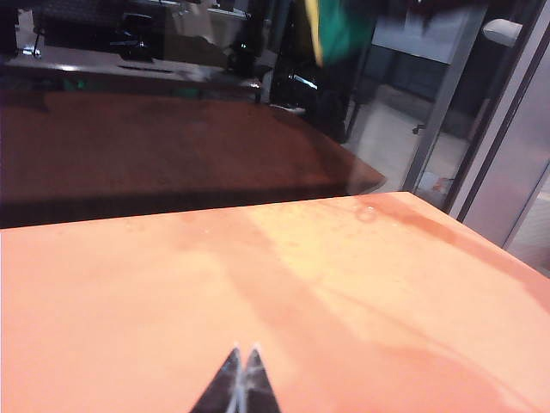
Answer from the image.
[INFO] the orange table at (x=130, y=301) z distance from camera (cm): 36.7
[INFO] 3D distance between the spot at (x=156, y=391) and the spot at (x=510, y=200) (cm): 115.7
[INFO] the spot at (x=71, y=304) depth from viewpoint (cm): 35.1
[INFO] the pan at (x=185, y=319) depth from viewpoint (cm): pan not visible
